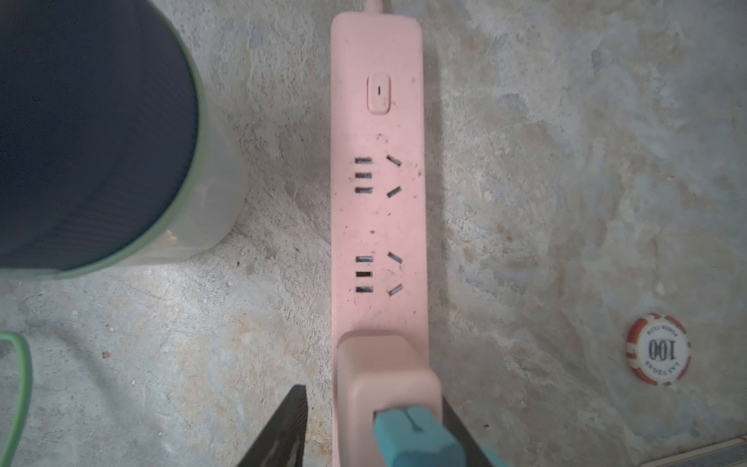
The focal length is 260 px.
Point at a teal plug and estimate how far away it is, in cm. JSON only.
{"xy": [416, 441], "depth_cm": 6.1}
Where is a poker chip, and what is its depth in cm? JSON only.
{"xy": [659, 349], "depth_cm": 16.0}
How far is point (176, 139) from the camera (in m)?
0.07
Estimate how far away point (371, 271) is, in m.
0.12
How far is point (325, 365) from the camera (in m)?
0.14
